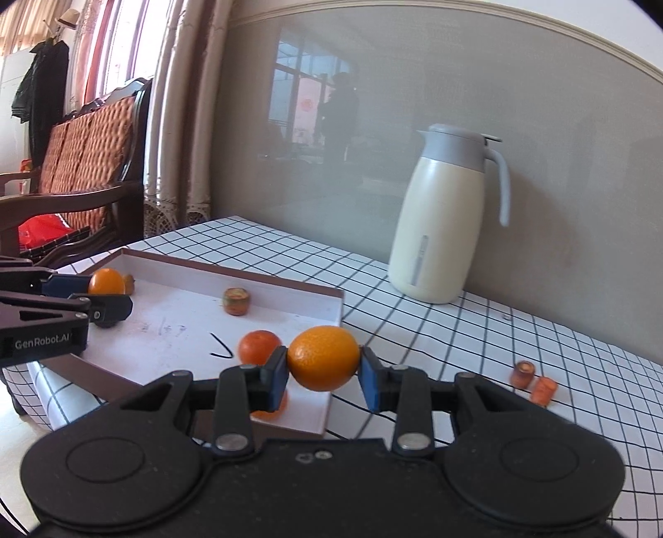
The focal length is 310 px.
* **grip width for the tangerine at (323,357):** 3 centimetres
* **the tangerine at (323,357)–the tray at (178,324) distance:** 27 centimetres
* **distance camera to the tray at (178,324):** 33 centimetres
